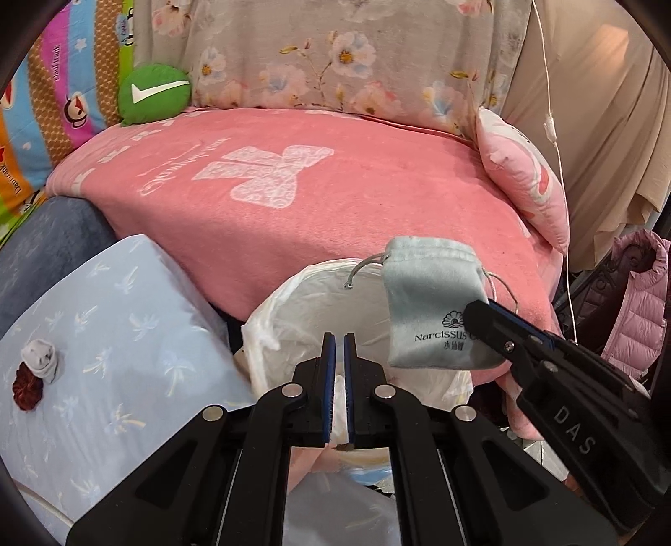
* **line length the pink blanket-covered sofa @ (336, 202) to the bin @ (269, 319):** 22 centimetres
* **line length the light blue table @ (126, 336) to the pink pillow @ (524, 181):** 77 centimetres
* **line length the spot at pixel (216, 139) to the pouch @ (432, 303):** 66 centimetres
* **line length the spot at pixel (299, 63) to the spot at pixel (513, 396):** 111 centimetres
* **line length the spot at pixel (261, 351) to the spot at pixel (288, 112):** 82 centimetres
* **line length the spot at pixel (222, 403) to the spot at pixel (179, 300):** 15 centimetres
